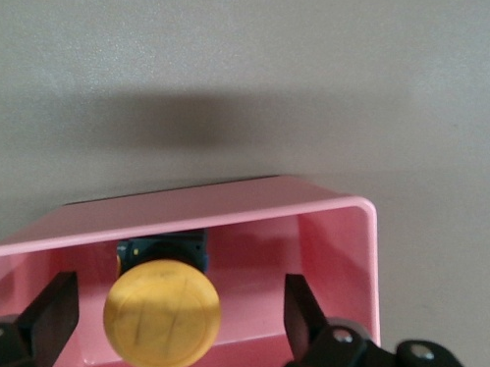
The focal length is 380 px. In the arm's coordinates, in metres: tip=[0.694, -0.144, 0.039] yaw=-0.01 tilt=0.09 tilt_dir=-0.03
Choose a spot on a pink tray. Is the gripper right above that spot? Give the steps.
Pink tray: pixel (189, 206)
Going straight down, the gripper lands at: (184, 285)
Error right in the image ≈ 0.003 m
Error up in the image ≈ 0.037 m
Image right, in the arm's axes = (cos(yaw), sin(yaw)) = (cos(-0.01), sin(-0.01)) = (1.000, -0.010)
Image up, in the arm's axes = (-sin(yaw), cos(yaw)) = (0.010, 1.000)
Move = error right · image right + error up · image up = 0.003 · (1.000, -0.010) + 0.037 · (0.010, 1.000) = (0.003, 0.037) m
New position = tip + move = (0.694, -0.144) + (0.003, 0.037) = (0.697, -0.107) m
Distance to move = √(0.003² + 0.037²) = 0.037 m
Lined up (within 0.02 m)? 0.037 ≥ 0.02, so no
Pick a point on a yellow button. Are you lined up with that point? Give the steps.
Yellow button: pixel (160, 315)
Going straight down, the gripper lands at: (184, 285)
Error right in the image ≈ -0.009 m
Error up in the image ≈ 0.011 m (measured parallel to the ground, though from here the point appears below the landing spot)
Image right, in the arm's axes = (cos(yaw), sin(yaw)) = (cos(-0.01), sin(-0.01)) = (1.000, -0.010)
Image up, in the arm's axes = (-sin(yaw), cos(yaw)) = (0.010, 1.000)
Move = error right · image right + error up · image up = -0.009 · (1.000, -0.010) + 0.011 · (0.010, 1.000) = (-0.009, 0.011) m
New position = tip + move = (0.694, -0.144) + (-0.009, 0.011) = (0.685, -0.133) m
Distance to move = √((-0.009)² + 0.011²) = 0.014 m
Lined up (within 0.02 m)? 0.014 < 0.02, so yes
